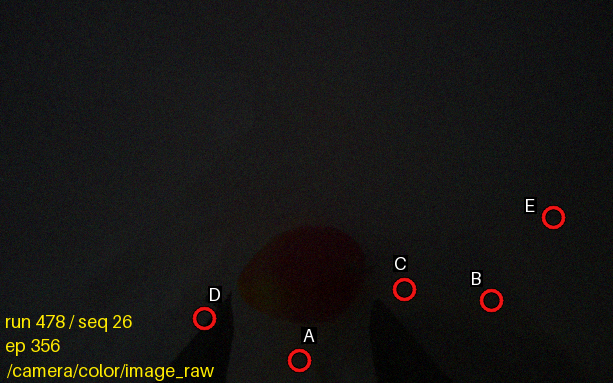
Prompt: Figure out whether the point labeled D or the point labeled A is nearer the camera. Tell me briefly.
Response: Going with the point labeled A.

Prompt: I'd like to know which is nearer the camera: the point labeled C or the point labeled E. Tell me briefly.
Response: The nearer one is the point labeled E.

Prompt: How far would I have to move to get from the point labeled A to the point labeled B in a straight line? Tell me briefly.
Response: That's roughly 0.106 metres.

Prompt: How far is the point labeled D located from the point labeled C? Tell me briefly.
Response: roughly 0.175 metres

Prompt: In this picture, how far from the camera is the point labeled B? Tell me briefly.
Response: Around 0.080 metres.

